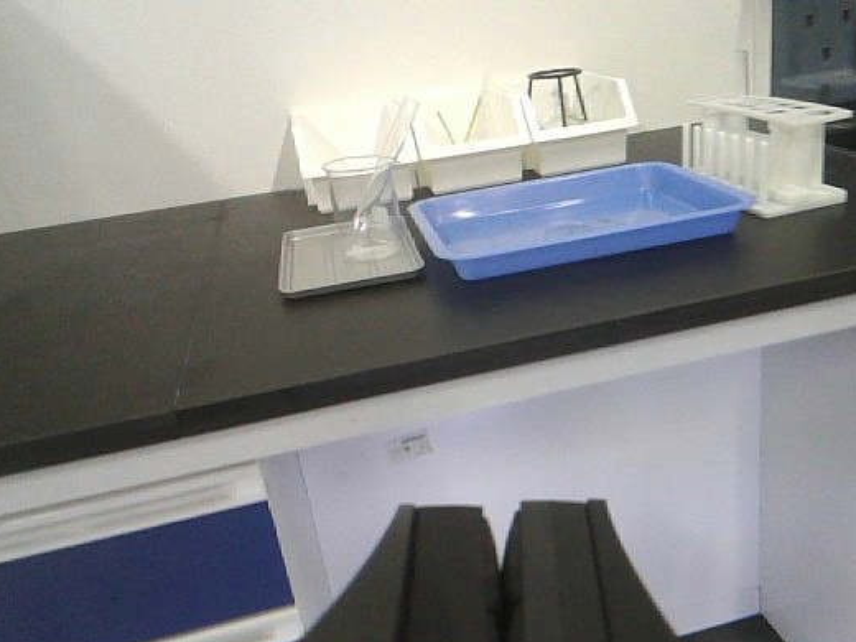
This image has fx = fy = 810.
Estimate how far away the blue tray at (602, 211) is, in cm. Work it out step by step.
Physical size ≈ 32.4 cm
Endpoints: (428, 243), (734, 188)
Size in the image = sqrt((734 - 428)^2 + (243 - 188)^2) = 311 px
Depth = focal length * physical size / size in the image = 810 * 32.4 / 311 = 84.4 cm
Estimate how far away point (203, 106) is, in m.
1.20
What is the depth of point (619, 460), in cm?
116.5
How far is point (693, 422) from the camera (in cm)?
117.4
